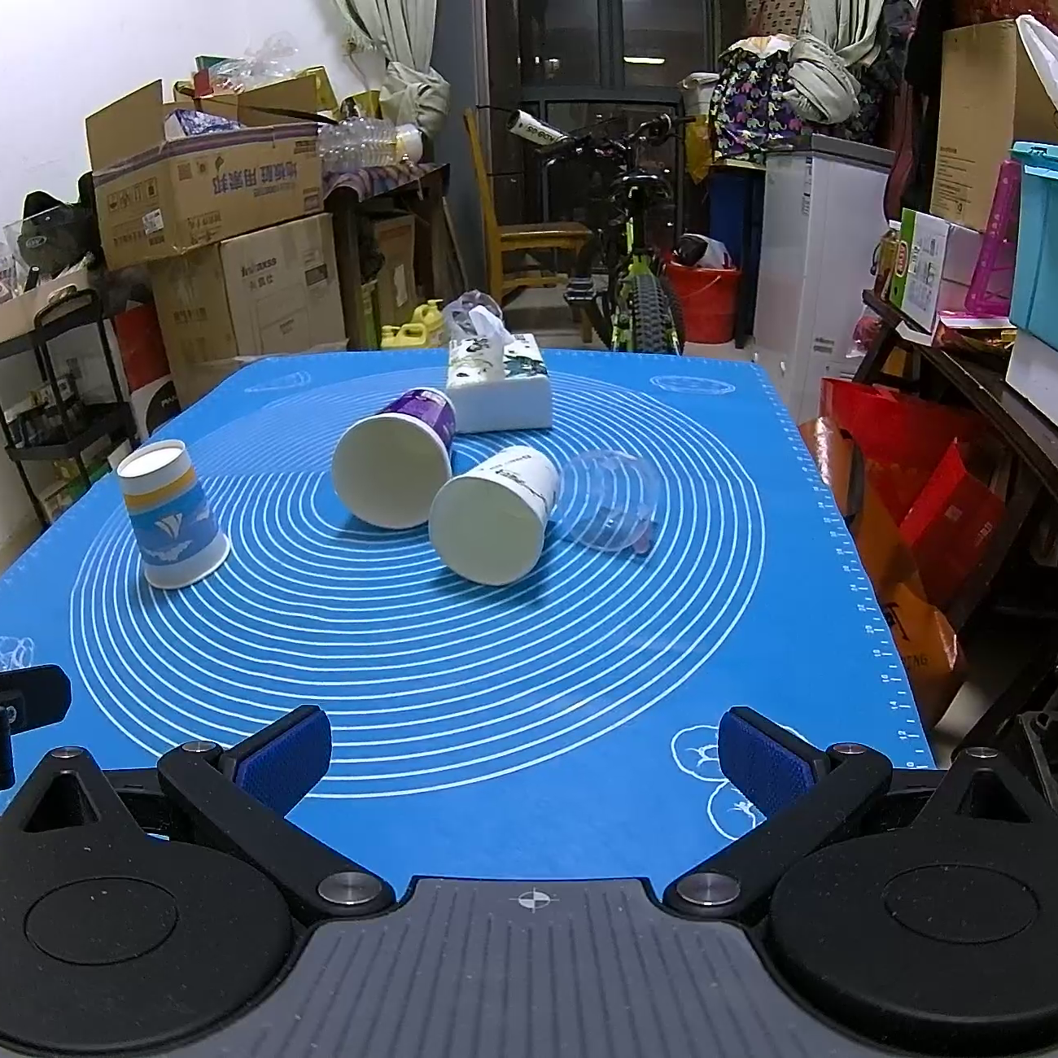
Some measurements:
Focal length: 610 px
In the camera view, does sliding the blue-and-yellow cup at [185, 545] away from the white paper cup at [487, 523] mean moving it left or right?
Left.
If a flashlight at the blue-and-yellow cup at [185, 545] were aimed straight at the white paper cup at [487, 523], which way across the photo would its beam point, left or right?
Right.
